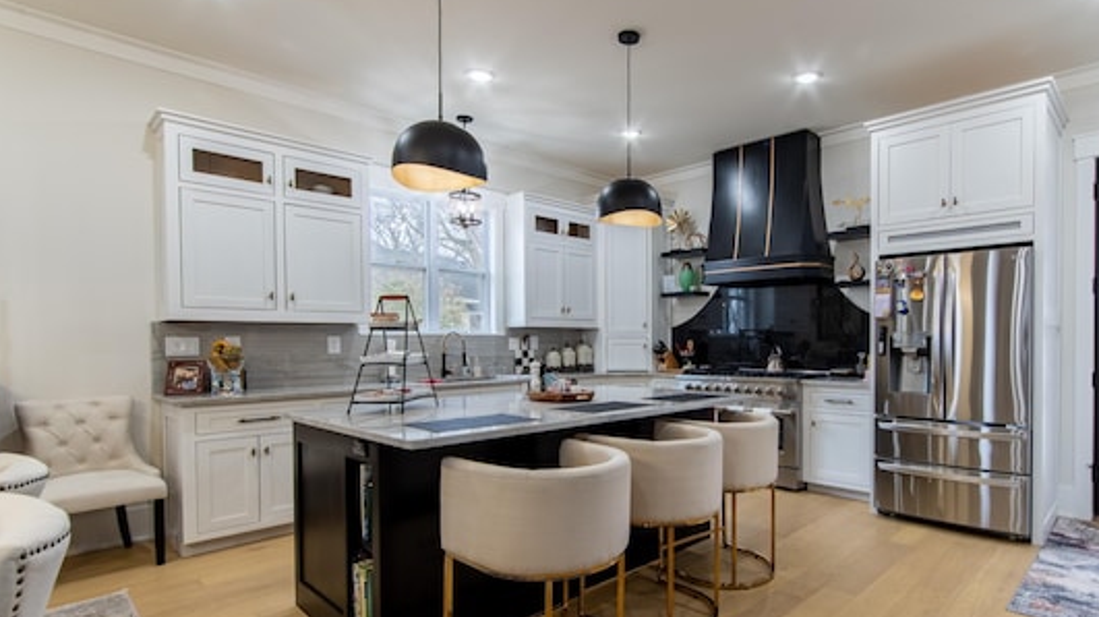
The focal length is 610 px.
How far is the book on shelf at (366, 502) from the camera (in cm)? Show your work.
Opposite edges: (366, 463), (365, 549)
Physical size: about 32.1 cm
Apparent size = sqrt((366 - 365)^2 + (549 - 463)^2) = 86 px
Depth = focal length * physical size / apparent size = 610 * 32.1 / 86 = 227.7 cm
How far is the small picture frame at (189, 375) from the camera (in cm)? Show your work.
Opposite edges: (164, 378), (210, 378)
Physical size: about 26.8 cm
Apparent size = 210 - 164 = 46 px
Depth = focal length * physical size / apparent size = 610 * 26.8 / 46 = 355.4 cm
